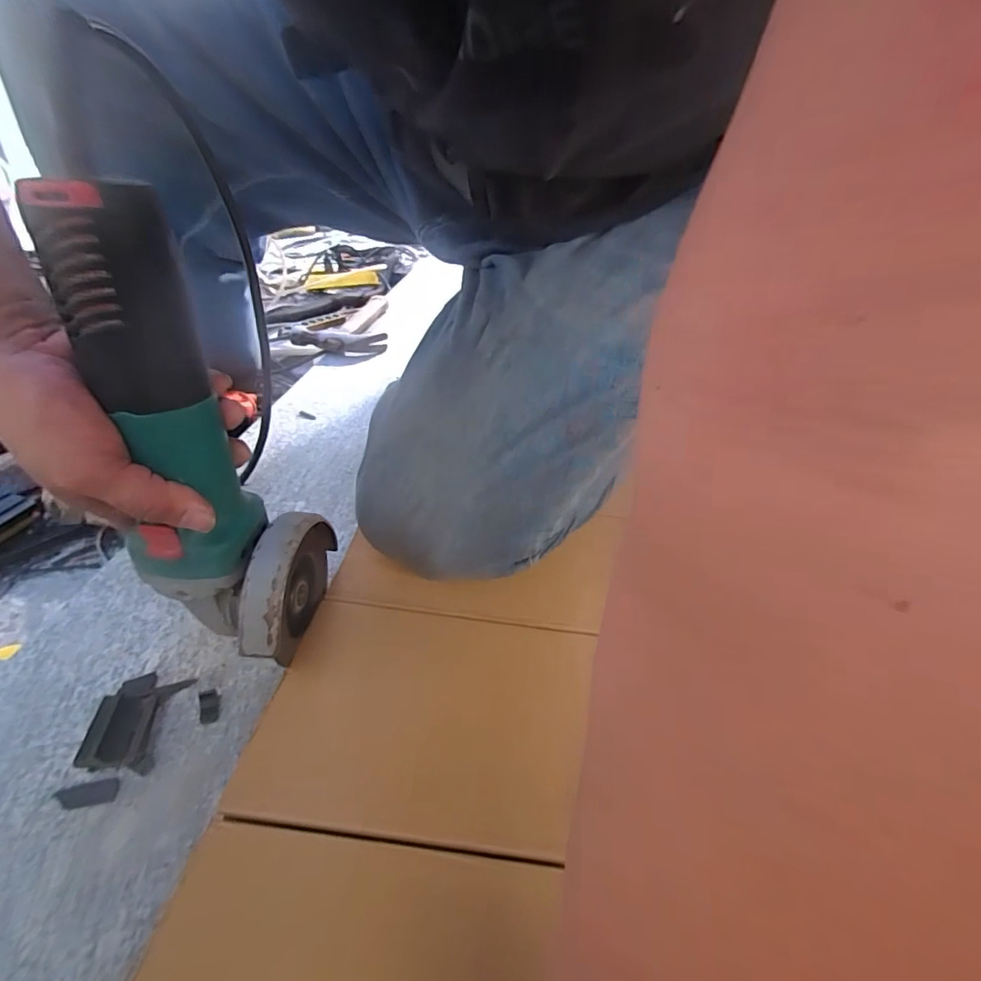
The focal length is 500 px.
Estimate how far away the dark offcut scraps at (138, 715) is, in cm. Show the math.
Edges: (74, 766), (196, 680)
Actual size ≈ 9.2 cm
Apparent size = √((196 - 74)² + (766 - 680)²) = 149 px
Depth = focal length · actual size / apparent size = 500 · 9.2 / 149 = 30.9 cm
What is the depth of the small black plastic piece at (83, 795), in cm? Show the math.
Edges: (54, 798), (120, 784)
Actual size ≈ 3.8 cm
Apparent size = √((120 - 54)² + (798 - 784)²) = 67 px
Depth = focal length · actual size / apparent size = 500 · 3.8 / 67 = 28.4 cm
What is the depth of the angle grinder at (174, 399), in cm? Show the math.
Edges: (24, 180), (287, 665)
Actual size ≈ 30.8 cm
Apparent size = √((287 - 24)² + (665 - 180)²) = 552 px
Depth = focal length · actual size / apparent size = 500 · 30.8 / 552 = 27.9 cm
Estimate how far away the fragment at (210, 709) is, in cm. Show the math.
Edges: (208, 689), (210, 724)
Actual size ≈ 2.2 cm
Apparent size = √((210 - 208)² + (724 - 689)²) = 35 px
Depth = focal length · actual size / apparent size = 500 · 2.2 / 35 = 31.4 cm
